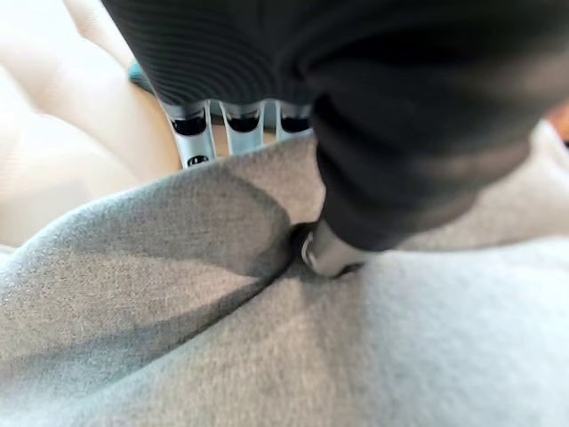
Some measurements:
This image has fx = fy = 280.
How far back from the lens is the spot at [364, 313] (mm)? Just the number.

106

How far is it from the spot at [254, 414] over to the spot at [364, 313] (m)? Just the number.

0.051

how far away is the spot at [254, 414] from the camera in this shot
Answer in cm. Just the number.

9.0

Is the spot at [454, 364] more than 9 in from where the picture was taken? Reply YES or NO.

NO.

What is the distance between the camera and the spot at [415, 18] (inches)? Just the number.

1.6

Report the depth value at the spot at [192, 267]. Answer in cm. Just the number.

9.2

